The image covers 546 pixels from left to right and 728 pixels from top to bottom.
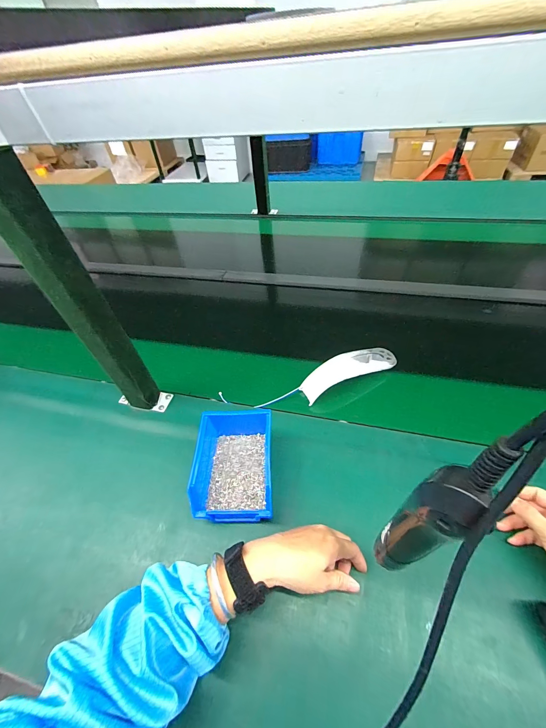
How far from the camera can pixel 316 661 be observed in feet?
1.019

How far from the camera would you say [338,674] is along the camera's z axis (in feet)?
0.992

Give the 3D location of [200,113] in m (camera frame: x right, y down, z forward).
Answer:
(-0.061, -0.212, 0.246)

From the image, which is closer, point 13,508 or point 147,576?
point 147,576

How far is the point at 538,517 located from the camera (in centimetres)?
33.5

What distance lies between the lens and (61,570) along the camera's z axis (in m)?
0.389

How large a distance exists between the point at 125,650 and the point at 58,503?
27.0 centimetres

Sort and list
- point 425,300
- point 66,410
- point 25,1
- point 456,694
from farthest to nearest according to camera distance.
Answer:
point 425,300
point 66,410
point 25,1
point 456,694

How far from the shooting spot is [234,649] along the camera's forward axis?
0.320 metres

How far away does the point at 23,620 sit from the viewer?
0.356 metres

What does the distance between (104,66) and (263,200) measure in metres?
0.897

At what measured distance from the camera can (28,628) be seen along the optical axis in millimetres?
350

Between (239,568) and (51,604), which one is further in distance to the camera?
(51,604)

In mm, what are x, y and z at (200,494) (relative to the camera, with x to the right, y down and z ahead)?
(-100, 178, 399)

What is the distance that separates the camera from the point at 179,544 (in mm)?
394

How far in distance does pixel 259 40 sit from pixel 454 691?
586 mm

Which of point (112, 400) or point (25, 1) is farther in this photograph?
point (112, 400)

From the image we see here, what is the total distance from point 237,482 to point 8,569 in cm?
32.6

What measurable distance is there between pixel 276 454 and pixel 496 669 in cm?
32.9

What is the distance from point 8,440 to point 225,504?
424 mm

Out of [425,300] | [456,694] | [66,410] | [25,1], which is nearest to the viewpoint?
[456,694]

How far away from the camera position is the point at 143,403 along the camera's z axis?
520 mm

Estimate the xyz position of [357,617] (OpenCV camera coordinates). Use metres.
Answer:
(0.097, 0.291, 0.335)
